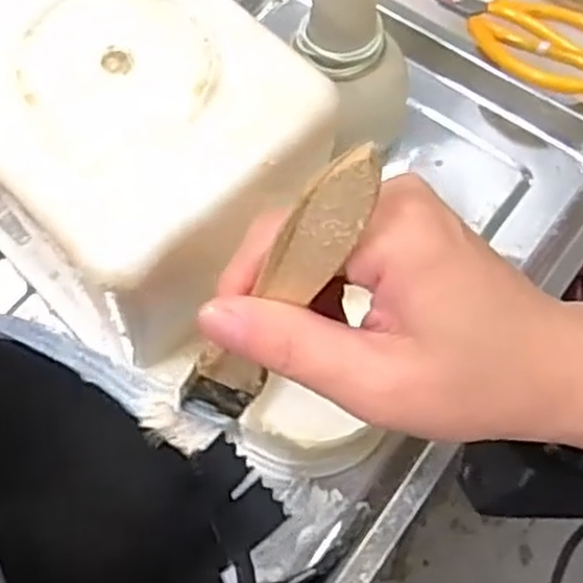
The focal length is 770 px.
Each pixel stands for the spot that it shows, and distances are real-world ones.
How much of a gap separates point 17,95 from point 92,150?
39 mm

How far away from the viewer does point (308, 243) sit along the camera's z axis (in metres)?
0.199

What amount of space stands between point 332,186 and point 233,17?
17.0 centimetres

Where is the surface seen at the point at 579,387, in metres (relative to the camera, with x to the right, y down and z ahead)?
(0.078, 0.025, 0.220)

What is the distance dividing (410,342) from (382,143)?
0.953 feet

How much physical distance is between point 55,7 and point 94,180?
0.085 m

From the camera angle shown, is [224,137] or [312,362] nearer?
[312,362]

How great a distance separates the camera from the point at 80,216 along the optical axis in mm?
288

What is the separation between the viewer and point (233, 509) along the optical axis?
27.2 centimetres

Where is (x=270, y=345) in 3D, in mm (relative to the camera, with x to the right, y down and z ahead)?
(-6, 14, 214)

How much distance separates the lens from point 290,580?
0.393 metres

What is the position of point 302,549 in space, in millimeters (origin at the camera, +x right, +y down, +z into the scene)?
(5, 126, 404)

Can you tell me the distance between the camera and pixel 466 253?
0.685 feet

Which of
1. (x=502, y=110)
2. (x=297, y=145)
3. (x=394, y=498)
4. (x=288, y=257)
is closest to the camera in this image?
(x=288, y=257)

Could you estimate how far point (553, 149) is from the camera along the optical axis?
1.624ft

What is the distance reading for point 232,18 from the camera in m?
0.322

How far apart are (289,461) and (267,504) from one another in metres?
0.142

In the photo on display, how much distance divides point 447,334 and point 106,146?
160 mm

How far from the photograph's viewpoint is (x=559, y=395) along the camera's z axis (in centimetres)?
21.8

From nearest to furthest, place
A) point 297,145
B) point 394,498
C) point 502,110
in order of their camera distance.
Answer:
point 297,145, point 394,498, point 502,110

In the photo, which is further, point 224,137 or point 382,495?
point 382,495

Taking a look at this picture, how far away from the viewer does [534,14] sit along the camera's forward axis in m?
0.525

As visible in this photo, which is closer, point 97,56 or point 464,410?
point 464,410
